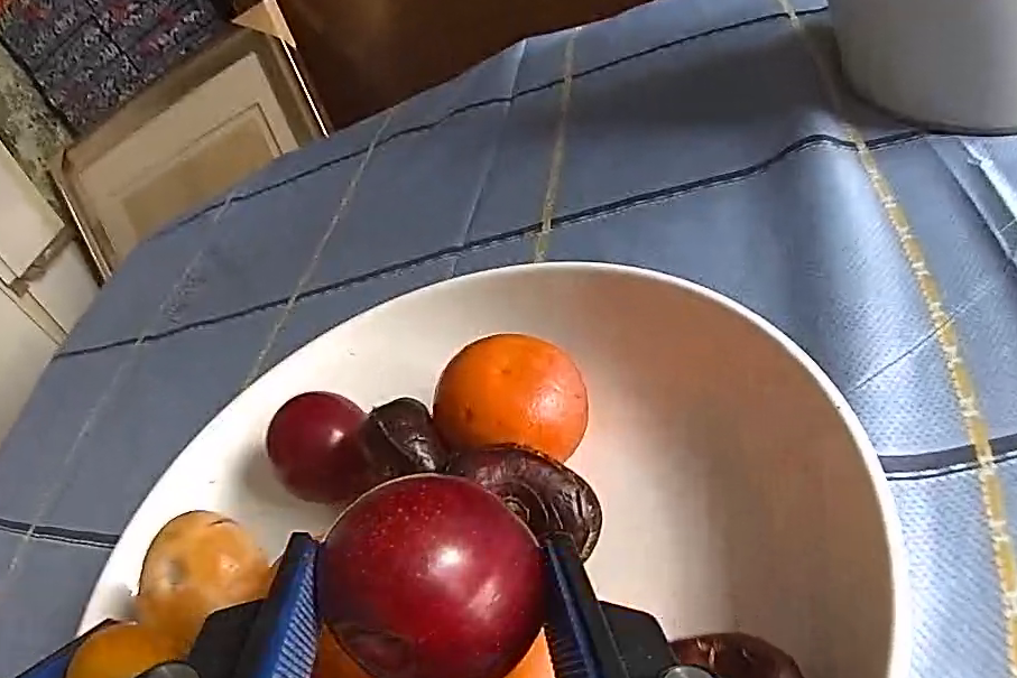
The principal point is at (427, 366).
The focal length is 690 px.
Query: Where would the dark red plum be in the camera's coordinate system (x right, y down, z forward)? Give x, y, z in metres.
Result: (0.000, 0.033, 0.106)
